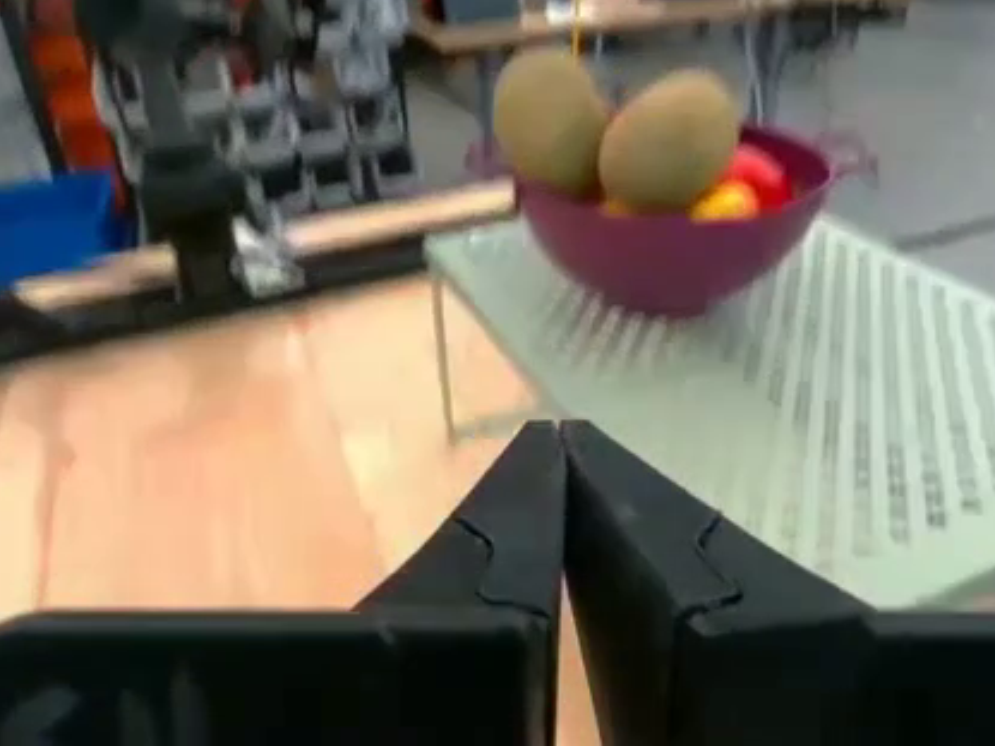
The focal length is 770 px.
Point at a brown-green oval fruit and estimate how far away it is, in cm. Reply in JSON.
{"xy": [674, 133], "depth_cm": 31.3}
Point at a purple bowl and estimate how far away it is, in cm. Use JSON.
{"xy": [662, 265], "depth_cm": 32.9}
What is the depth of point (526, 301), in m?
0.402
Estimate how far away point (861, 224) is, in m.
2.828
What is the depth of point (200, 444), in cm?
55.4
